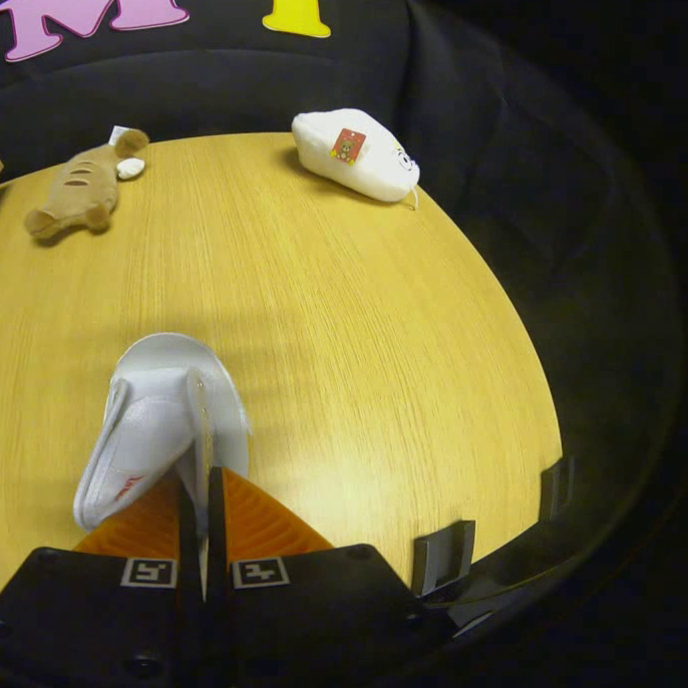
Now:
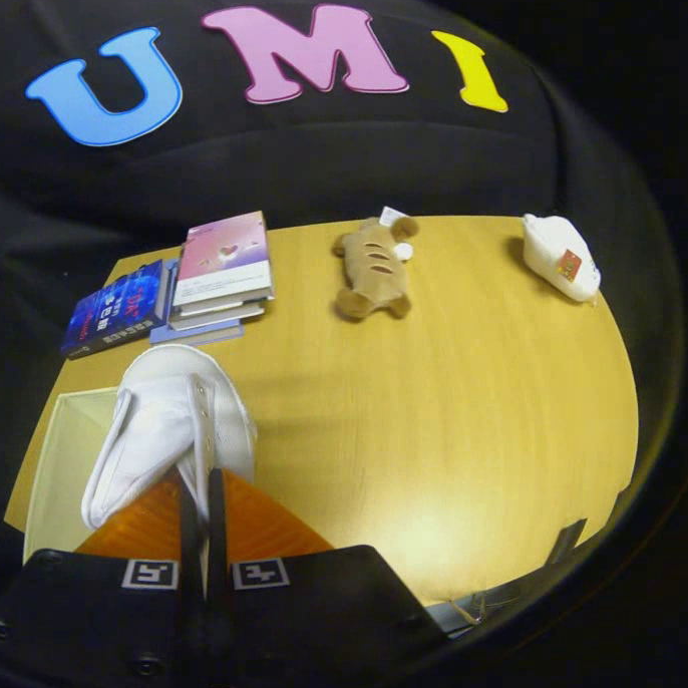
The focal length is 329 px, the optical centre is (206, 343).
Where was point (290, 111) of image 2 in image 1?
[51, 62]
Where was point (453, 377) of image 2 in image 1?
[148, 294]
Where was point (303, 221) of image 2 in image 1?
[56, 162]
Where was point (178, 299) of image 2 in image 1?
out of view
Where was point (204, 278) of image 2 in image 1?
out of view
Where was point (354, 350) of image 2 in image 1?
[35, 278]
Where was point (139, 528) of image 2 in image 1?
on the gripper
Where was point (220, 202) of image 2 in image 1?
out of view
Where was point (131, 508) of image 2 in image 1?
on the gripper
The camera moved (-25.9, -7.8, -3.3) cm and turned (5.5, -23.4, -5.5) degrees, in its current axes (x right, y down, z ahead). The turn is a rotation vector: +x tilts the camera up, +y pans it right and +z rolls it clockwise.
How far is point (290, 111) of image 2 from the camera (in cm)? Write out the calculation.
Match in image 1: (51, 62)
Lens distortion: too large to triangulate
Estimated depth ≈ 47.7 cm
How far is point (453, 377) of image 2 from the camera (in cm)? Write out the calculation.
Match in image 1: (148, 294)
Lens distortion: too large to triangulate
Estimated depth ≈ 35.8 cm
